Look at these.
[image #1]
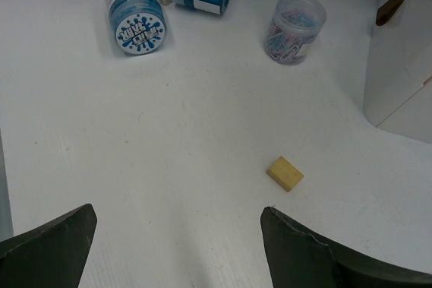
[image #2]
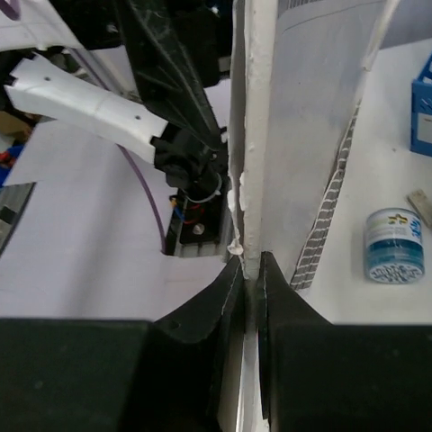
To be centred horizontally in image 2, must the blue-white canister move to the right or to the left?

left

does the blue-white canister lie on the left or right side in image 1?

left

